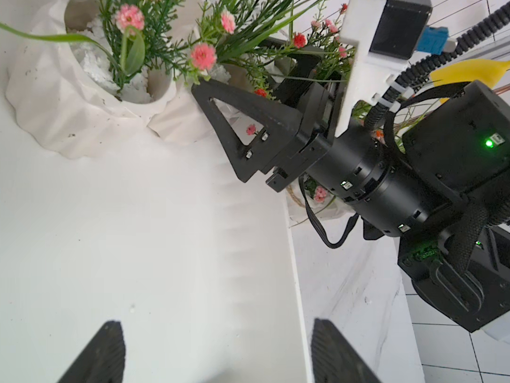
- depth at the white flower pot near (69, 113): 18.2 cm
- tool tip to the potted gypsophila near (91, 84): 13.0 cm
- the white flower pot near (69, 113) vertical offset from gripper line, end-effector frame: 2.6 cm up
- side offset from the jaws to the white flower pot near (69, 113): 8.1 cm left
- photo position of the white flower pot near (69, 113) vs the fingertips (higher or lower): higher
